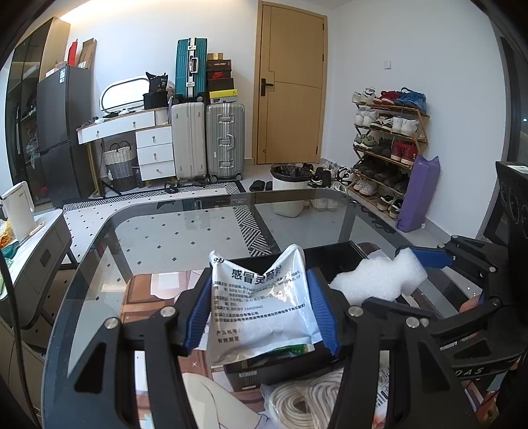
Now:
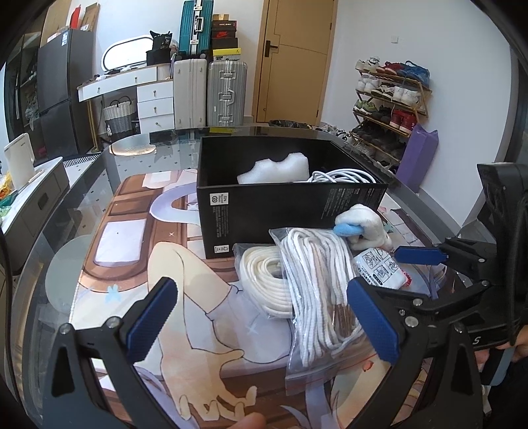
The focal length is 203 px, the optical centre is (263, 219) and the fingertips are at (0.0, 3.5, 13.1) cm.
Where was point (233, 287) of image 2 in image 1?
[262, 416]
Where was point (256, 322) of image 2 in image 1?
out of view
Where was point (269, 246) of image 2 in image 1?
[292, 383]
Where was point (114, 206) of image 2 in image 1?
[125, 318]
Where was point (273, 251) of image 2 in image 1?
[297, 389]
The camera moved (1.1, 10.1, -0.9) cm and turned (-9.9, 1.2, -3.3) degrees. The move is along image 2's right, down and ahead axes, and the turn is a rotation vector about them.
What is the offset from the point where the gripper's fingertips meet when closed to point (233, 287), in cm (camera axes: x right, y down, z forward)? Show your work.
In image 1: (262, 416)
Lens distortion: too large to triangulate
Depth by eye: about 15.6 cm
Right of the camera: about -2.4 cm
Down from the camera: about 5.5 cm
From the fingertips = (right, down, depth) - fingertips = (-2.4, 5.5, 15.6) - (0.0, 3.5, 13.1) = (-2.4, 2.0, 2.5) cm
Between the fingers? no
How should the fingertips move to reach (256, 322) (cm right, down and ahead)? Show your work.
In image 1: out of view, so can't triangulate
Depth by eye: about 13.5 cm
Right of the camera: about -0.5 cm
Down from the camera: about 7.5 cm
From the fingertips = (right, down, depth) - fingertips = (-0.5, 7.5, 13.5) - (0.0, 3.5, 13.1) = (-0.5, 4.0, 0.4) cm
Between the fingers? no
